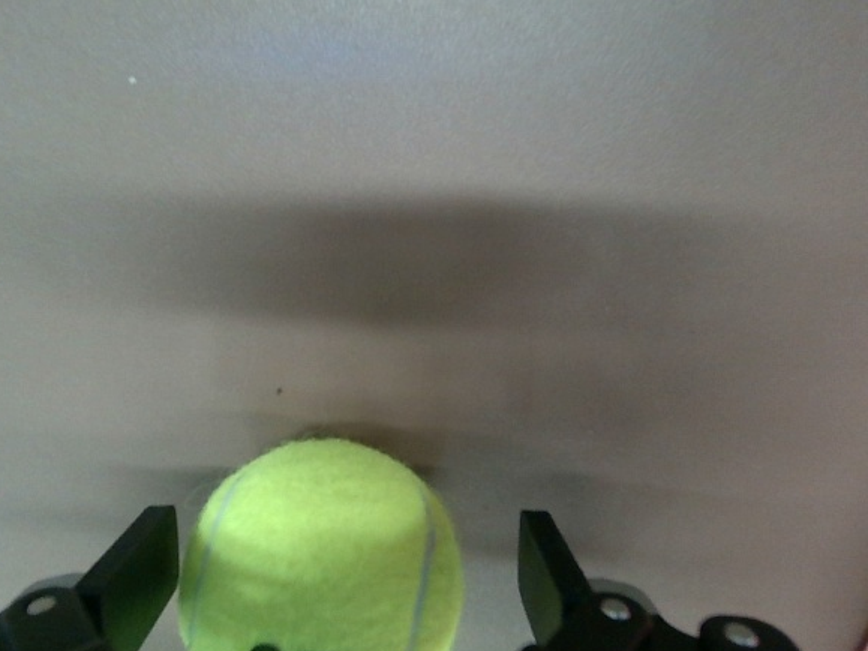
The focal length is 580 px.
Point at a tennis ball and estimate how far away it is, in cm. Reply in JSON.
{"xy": [323, 564], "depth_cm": 12.2}
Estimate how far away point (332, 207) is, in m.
0.139
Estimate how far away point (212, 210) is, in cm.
14.1
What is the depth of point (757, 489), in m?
0.160
